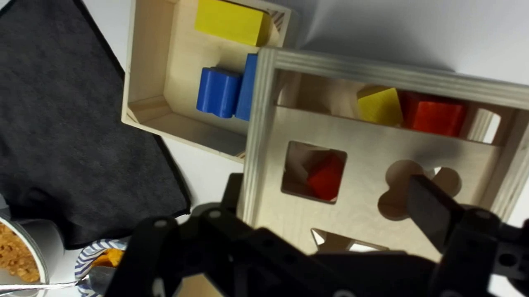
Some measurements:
Query: Cutting a strip off one side of this photo to lose the blue block at <219, 89> but keep the red block at <434, 114>, which side should I cut, right or left?
Result: Left.
Query: If someone named the wrong side of the blue block at <219, 89> for the red block at <434, 114> from the camera's view, which side would the error say: left or right?
Result: Left.
